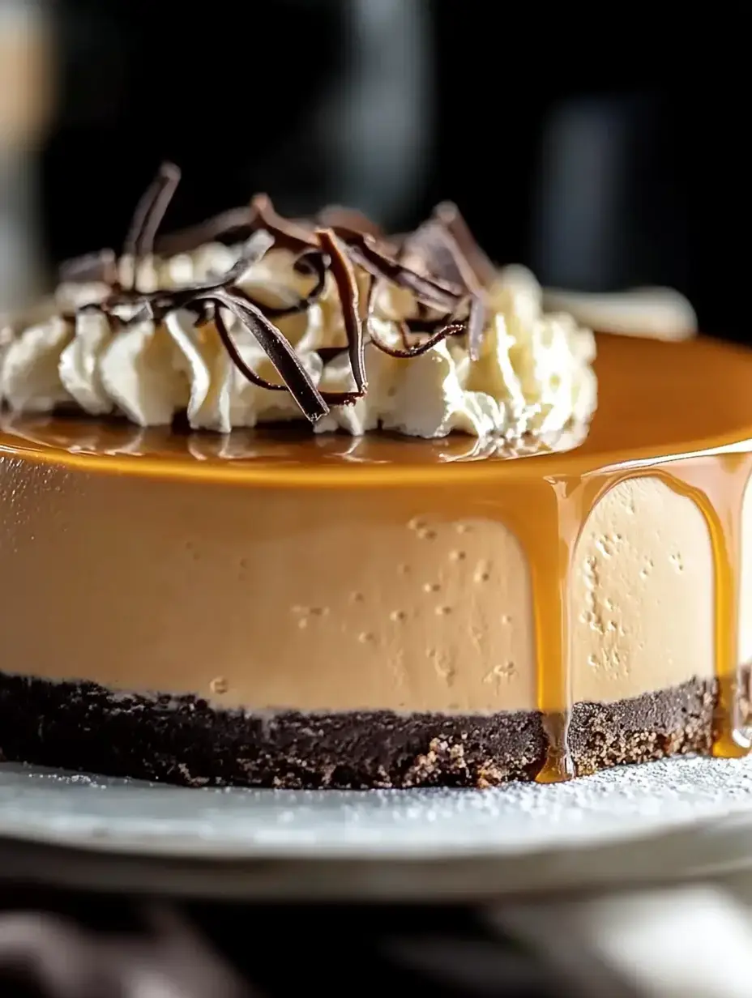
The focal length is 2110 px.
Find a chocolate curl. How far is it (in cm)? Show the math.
Position in the image: (348, 306)
Opposite edges: (330, 228), (364, 394)
Size in the image = sqrt((364 - 330)^2 + (394 - 228)^2) = 169 px
True size: about 3.3 cm
Depth = focal length * true size / size in the image = 2110 * 3.3 / 169 = 41.2 cm
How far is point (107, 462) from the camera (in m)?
0.392
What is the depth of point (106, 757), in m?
0.400
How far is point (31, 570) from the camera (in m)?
0.398
